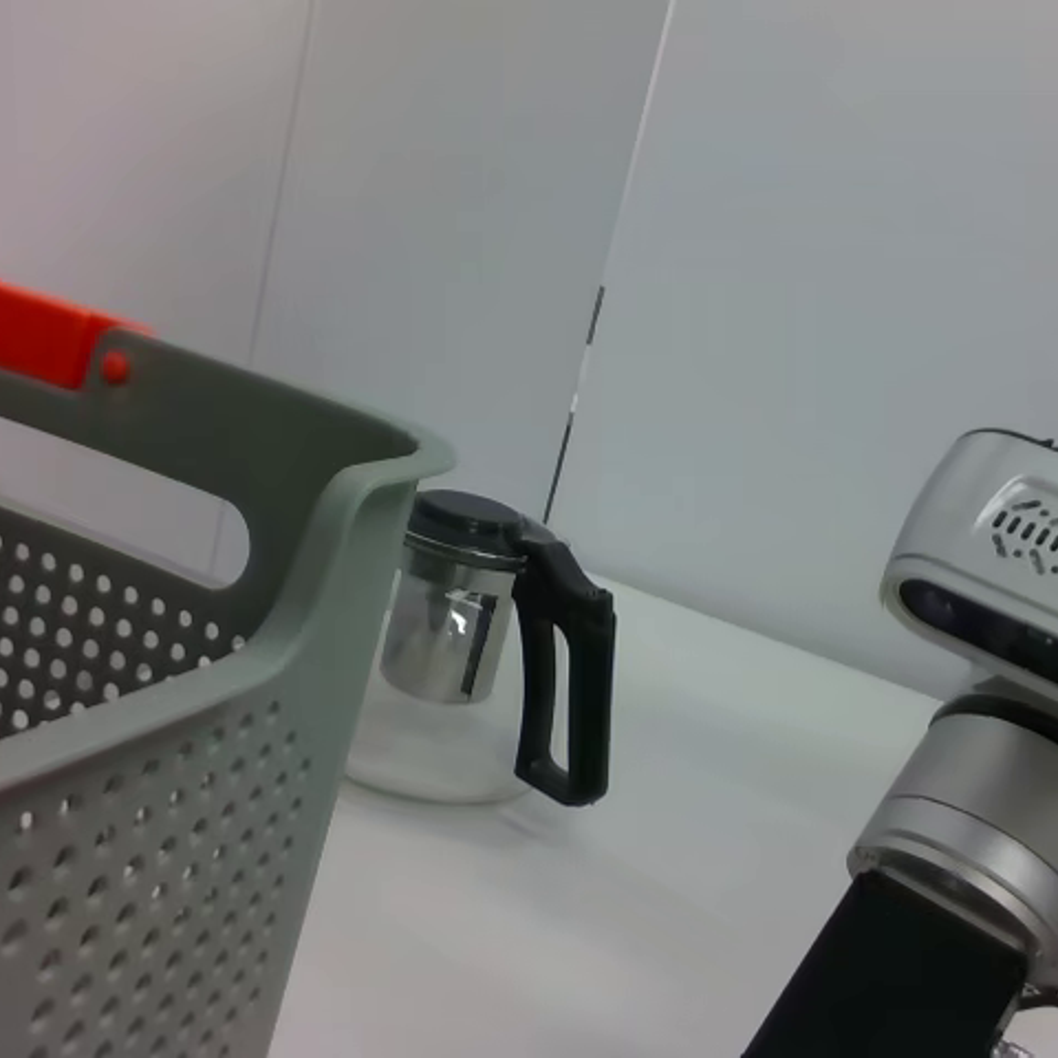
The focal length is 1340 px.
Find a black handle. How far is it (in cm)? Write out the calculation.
Location: (554, 596)
Opposite edges: (564, 543), (564, 803)
Span in pixels = 803 - 543 = 260 px
True span ≈ 10.8 cm
Depth = focal length * true span / span in pixels = 1340 * 10.8 / 260 = 55.7 cm
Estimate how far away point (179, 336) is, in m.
0.597
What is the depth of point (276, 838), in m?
0.309
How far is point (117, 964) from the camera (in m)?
0.263
